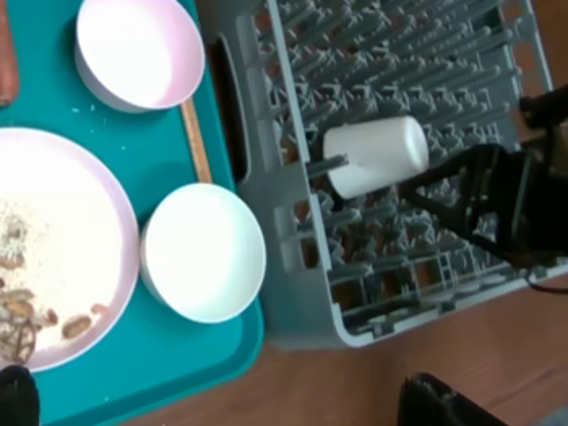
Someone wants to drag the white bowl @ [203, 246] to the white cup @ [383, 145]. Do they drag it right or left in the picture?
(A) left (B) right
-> B
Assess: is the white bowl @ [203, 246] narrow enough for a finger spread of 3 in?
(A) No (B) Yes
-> A
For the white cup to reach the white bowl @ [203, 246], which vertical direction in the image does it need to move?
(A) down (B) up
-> A
